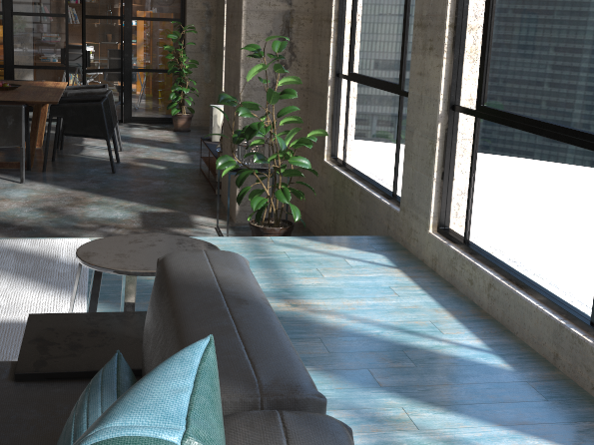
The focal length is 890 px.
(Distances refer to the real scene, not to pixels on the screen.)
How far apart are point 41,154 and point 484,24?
23.7 feet

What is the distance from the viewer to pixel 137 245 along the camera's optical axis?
281cm

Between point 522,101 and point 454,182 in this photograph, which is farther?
point 454,182

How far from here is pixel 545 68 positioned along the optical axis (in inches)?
137

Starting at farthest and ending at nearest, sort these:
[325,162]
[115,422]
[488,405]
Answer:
[325,162] > [488,405] > [115,422]

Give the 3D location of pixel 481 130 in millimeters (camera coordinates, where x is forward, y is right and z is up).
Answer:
(4072, 845, 423)

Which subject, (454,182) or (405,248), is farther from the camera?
(405,248)

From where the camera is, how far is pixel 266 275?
13.9ft

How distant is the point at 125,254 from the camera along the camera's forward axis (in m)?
2.70

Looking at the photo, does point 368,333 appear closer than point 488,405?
No

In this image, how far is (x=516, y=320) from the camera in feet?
11.7

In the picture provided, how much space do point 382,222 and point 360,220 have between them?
458 millimetres

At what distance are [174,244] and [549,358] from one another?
4.86ft

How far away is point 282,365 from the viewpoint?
137 centimetres

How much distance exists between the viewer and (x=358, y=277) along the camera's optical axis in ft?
14.0

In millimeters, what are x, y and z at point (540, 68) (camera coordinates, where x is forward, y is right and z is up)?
(3527, 964, 611)

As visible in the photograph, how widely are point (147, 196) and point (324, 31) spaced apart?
98.0 inches

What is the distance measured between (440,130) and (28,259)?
2126mm

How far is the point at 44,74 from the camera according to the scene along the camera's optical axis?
1291cm

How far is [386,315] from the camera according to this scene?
3.75 meters

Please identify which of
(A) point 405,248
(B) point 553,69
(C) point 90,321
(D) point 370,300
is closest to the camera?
(C) point 90,321

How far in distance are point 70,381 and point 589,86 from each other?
6.94ft

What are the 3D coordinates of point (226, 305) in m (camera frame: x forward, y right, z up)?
(1.62, -0.13, -0.15)
